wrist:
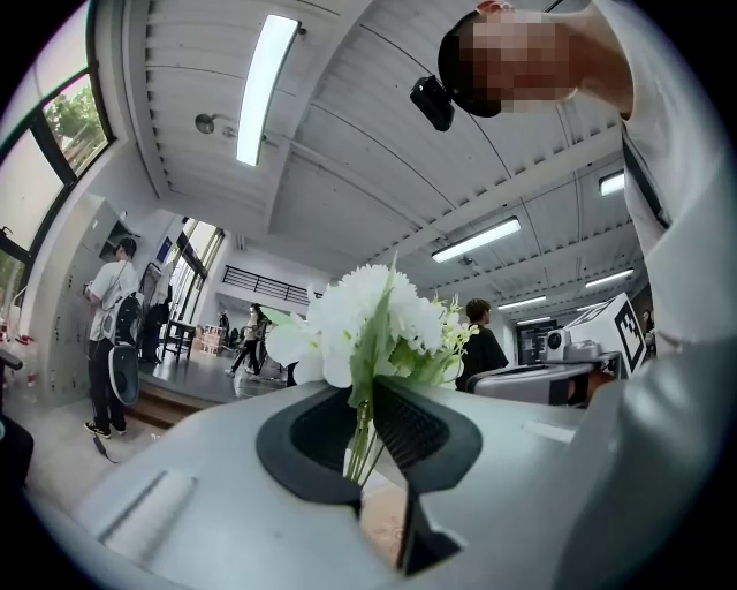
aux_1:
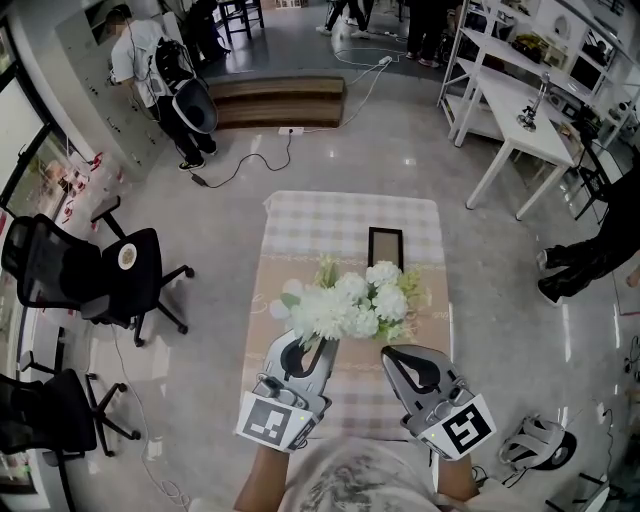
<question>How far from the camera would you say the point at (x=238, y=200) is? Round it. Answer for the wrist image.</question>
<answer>around 7 feet</answer>
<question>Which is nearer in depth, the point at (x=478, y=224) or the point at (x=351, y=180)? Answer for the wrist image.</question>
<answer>the point at (x=351, y=180)</answer>
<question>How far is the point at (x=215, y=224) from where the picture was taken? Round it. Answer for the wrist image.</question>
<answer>around 7 feet</answer>
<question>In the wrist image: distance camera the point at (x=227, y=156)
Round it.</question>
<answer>around 4 feet</answer>
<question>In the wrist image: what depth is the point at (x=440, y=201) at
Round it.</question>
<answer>around 6 feet</answer>
